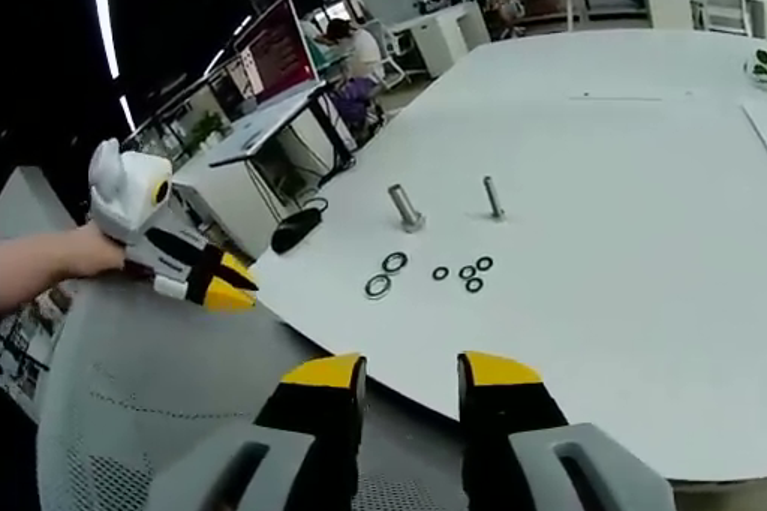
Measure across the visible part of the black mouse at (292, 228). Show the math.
True span ≈ 10.8 cm
Edges: (273, 247), (315, 208)
Apparent span = sqrt((315 - 273)^2 + (247 - 208)^2) = 57 px
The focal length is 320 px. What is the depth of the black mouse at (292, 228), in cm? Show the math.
Distance = focal length * true span / apparent span = 320 * 10.8 / 57 = 60.6 cm
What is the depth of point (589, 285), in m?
0.25
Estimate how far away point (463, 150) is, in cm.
53.0
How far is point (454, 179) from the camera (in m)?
0.48
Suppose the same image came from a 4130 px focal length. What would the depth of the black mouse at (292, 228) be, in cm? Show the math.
Distance = focal length * true span / apparent span = 4130 * 10.8 / 57 = 782.5 cm
